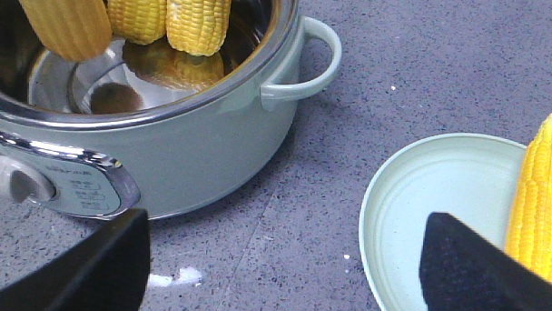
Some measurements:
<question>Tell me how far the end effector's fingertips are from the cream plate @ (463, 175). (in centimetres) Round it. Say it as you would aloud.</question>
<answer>twenty-nine centimetres</answer>
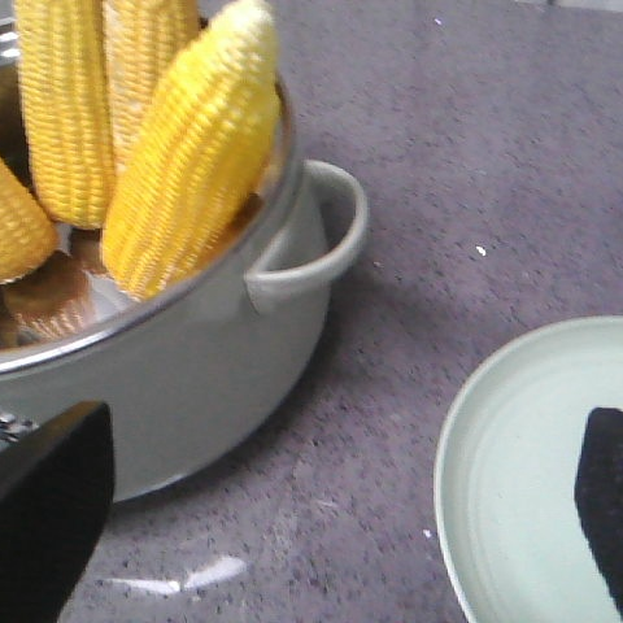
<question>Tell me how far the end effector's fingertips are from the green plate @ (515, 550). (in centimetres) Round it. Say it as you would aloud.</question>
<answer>twenty-one centimetres</answer>
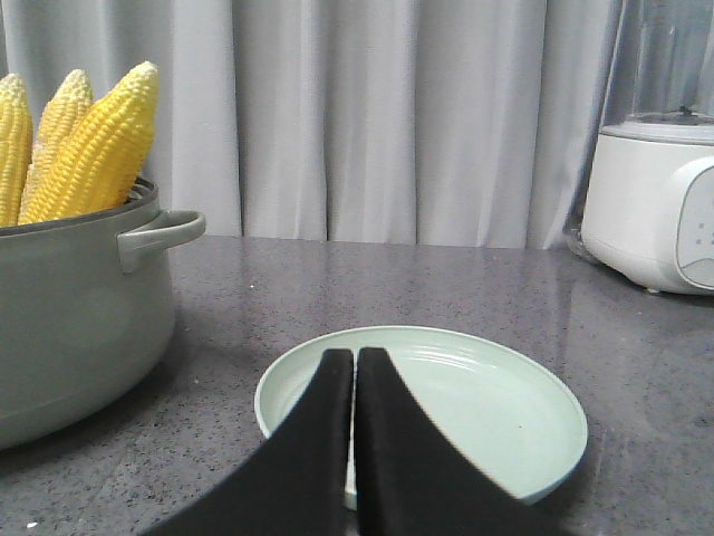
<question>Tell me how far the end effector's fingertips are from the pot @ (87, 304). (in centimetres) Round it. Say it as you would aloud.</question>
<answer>twenty-five centimetres</answer>
